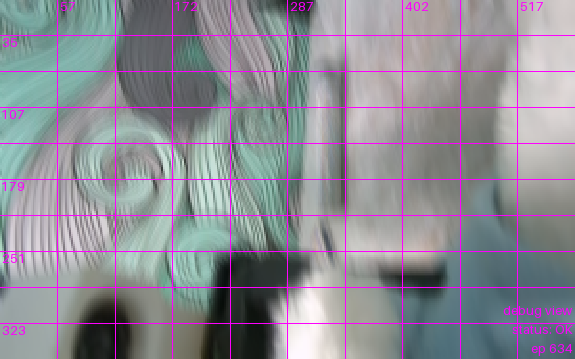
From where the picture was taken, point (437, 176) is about 33 centimeters away.
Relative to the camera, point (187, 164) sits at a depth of 75 centimeters.
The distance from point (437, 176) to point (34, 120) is 68 centimeters.
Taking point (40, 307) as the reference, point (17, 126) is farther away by 59 centimeters.
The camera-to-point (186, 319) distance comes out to 14 centimeters.
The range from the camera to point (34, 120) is 69 centimeters.
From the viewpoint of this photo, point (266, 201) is 78 centimeters away.
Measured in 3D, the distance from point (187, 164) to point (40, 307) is 68 centimeters.
